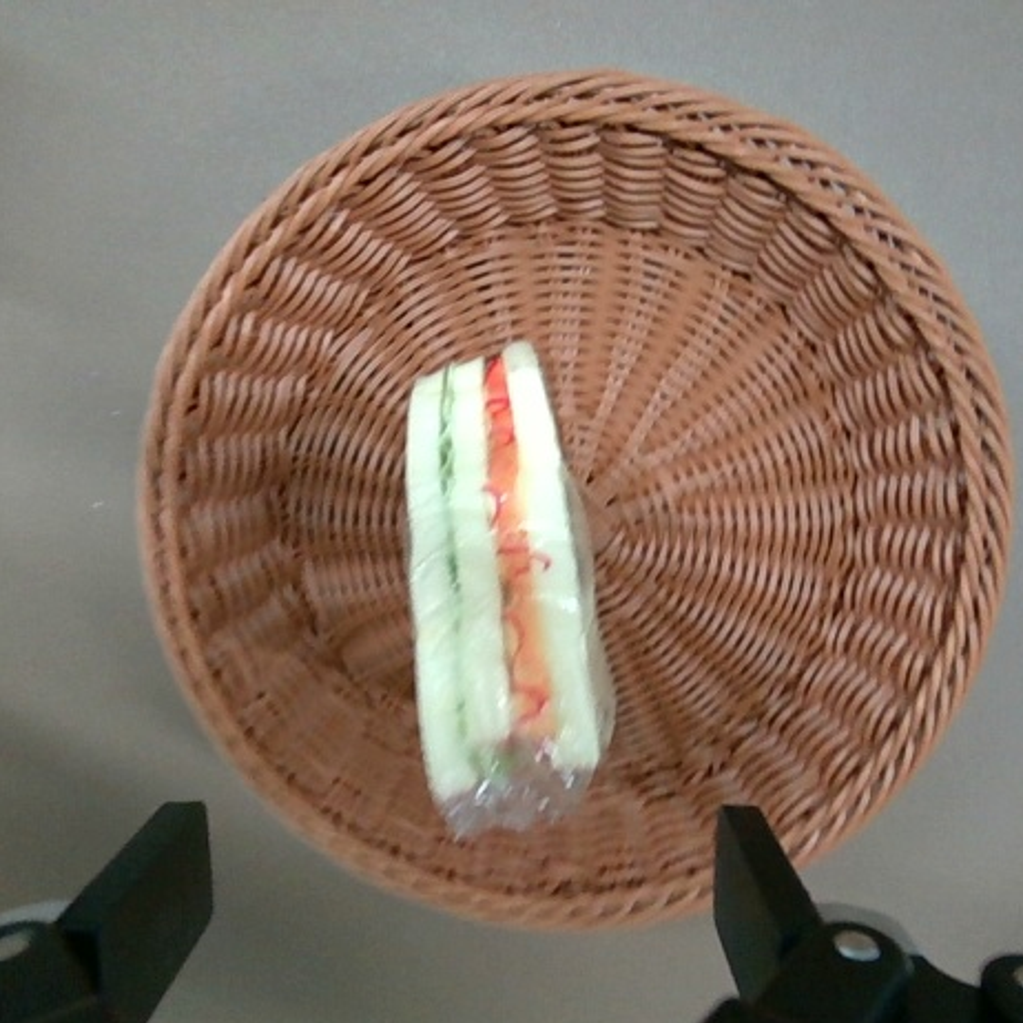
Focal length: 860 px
- Quick one: is the wicker basket @ (x=818, y=443) under 400 millimetres wide? Return a boolean.
- True
- For this image, determine the depth of the wicker basket @ (x=818, y=443). A rough figure will do.
- 317 millimetres.
